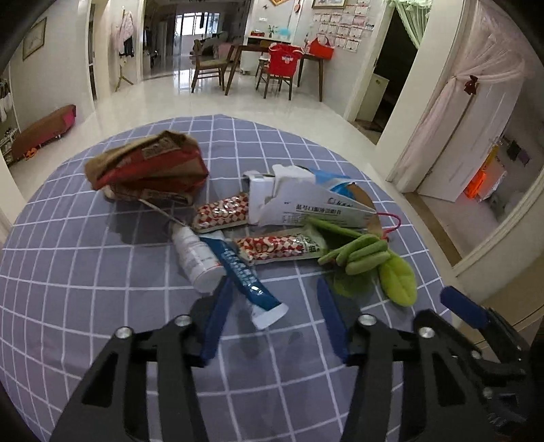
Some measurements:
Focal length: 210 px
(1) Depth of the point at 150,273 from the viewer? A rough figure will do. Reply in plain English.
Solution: The distance from the camera to the point at 150,273 is 0.14 m.
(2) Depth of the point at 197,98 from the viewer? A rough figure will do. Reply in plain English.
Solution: The distance from the camera to the point at 197,98 is 2.14 m.
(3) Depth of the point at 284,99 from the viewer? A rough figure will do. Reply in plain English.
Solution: The distance from the camera to the point at 284,99 is 2.47 m.
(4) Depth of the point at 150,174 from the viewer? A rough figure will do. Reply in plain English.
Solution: The distance from the camera to the point at 150,174 is 0.14 m.
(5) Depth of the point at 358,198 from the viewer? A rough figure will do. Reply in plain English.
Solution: The distance from the camera to the point at 358,198 is 0.19 m.
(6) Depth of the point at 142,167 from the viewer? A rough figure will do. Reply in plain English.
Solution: The distance from the camera to the point at 142,167 is 0.13 m.
